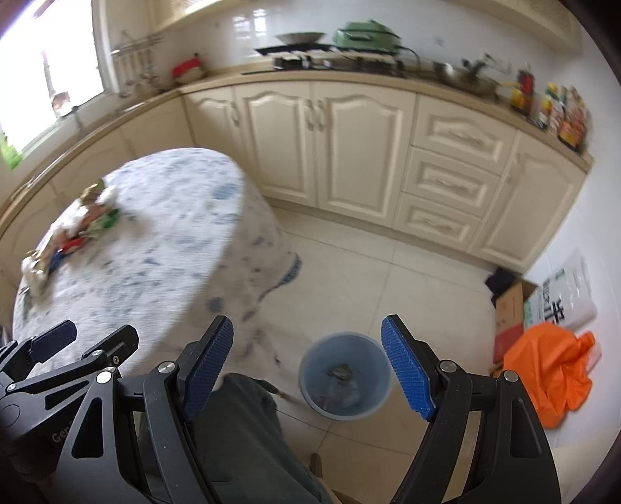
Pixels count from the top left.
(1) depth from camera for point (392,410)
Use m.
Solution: Approx. 0.666 metres.
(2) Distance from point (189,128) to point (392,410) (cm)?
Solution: Approx. 170.9 centimetres.
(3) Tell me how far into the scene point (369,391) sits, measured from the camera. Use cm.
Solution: Approx. 65.7 centimetres.
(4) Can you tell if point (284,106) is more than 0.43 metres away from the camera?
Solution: Yes.
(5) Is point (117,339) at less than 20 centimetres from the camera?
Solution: Yes.
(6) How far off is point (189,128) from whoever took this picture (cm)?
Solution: Approx. 116.7 centimetres.
